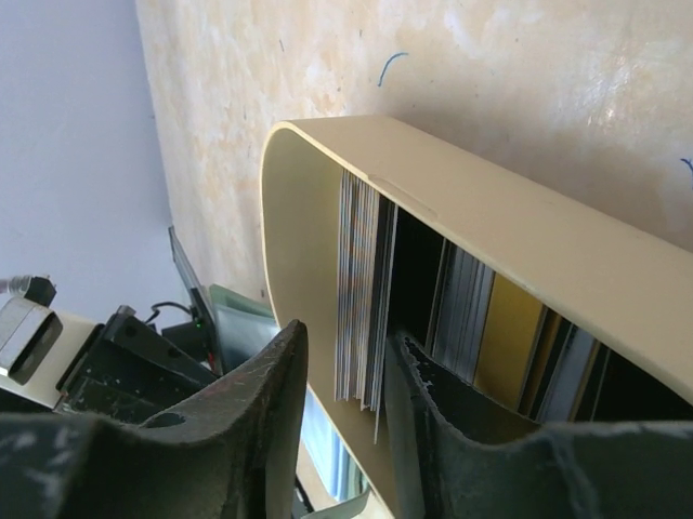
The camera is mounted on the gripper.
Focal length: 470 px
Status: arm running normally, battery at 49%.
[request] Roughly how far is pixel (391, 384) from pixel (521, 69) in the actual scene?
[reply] 85 mm
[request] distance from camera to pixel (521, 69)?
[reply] 117 mm
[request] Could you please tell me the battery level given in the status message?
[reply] 49%
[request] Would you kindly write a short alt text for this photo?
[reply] A robot gripper reaches towards thin, flat items standing upright in a beige container with rounded corners.
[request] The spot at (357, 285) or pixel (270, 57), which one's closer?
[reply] the spot at (357, 285)
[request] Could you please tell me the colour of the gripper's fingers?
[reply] Black or dark grey
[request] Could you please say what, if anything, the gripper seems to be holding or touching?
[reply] The gripper's fingers are open around a thin, upright, card-like item, though it isn't clear whether they are touching it.
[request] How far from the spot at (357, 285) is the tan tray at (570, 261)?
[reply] 86 mm
